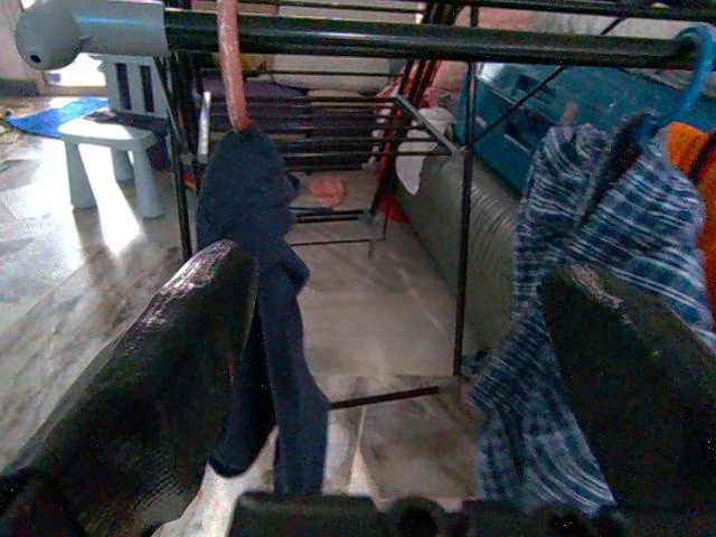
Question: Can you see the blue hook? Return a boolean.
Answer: True

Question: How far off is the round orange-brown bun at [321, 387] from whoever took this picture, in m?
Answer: Round orange-brown bun not visible

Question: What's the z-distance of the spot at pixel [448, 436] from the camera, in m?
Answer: 0.942

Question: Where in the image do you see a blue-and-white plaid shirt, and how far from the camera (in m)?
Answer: [610, 229], 0.313 m

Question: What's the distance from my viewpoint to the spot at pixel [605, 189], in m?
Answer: 0.333

